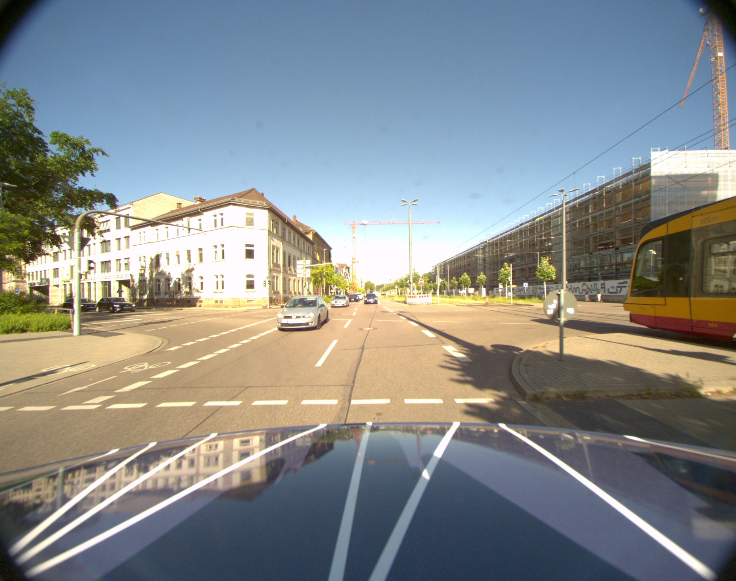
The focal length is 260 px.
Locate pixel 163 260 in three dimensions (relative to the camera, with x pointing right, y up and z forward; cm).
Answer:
(-2891, 464, 3639)

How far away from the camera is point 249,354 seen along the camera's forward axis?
7493 mm

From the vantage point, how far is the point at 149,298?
38.0m

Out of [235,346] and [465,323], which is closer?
[235,346]

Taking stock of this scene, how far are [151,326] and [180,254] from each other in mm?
25766

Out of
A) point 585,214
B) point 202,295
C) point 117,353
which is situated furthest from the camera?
point 585,214

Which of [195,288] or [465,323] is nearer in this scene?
[465,323]

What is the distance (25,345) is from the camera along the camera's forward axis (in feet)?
29.5

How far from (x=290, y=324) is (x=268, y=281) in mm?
22915

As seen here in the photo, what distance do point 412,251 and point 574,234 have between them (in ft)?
154

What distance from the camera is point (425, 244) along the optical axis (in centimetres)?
3059

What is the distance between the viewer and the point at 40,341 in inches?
384

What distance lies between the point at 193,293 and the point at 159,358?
1216 inches

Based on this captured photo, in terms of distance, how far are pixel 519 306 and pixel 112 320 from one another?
32.9m

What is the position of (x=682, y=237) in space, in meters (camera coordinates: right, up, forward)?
(7.50, 1.33, 6.19)

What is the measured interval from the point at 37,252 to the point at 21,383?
28.6 metres

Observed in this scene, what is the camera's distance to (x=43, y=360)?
23.3 feet

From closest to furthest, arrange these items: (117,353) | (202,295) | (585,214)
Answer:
(117,353) → (202,295) → (585,214)

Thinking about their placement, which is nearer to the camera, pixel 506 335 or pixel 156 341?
pixel 506 335

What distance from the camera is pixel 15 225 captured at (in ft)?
41.9

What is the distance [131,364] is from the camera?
6.70 m

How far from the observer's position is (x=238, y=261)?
29674mm

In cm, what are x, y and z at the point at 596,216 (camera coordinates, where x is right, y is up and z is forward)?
(4336, 1474, 4941)
